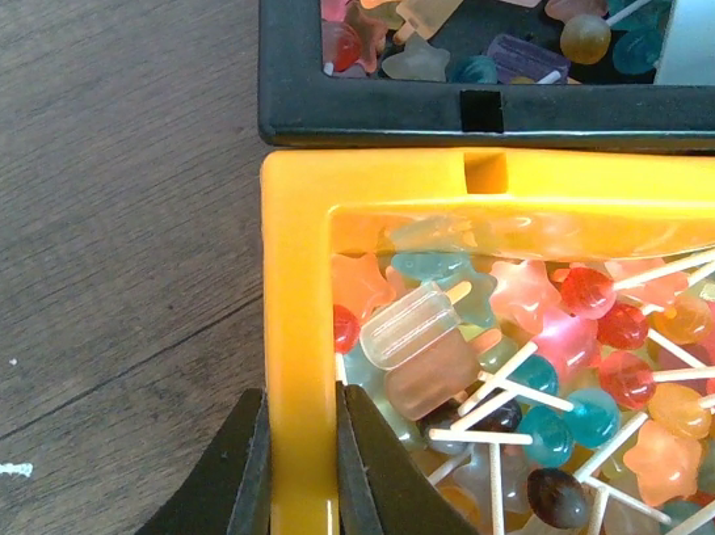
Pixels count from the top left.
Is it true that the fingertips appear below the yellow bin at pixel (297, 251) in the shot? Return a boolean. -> True.
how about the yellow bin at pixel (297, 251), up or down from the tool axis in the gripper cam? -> To face the yellow bin at pixel (297, 251) head-on, the arm should shift in its camera frame up.
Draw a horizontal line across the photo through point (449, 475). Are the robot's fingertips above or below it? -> In the photo, the robot's fingertips are above point (449, 475).
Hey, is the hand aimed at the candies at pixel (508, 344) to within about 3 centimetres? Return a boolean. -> false
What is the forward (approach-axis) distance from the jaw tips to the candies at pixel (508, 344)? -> Ignoring sideways offset, the candies at pixel (508, 344) are ahead of the fingertips along the gripper's pointing direction by 3.9 centimetres.
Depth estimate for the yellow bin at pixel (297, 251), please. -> The z-distance from the camera to the yellow bin at pixel (297, 251) is 7.7 centimetres.
